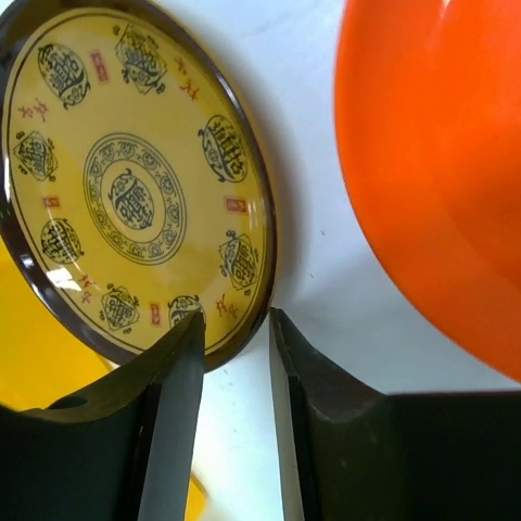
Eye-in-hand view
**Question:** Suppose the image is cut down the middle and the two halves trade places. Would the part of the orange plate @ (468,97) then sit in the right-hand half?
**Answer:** No

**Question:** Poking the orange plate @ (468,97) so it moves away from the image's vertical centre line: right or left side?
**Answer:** Left

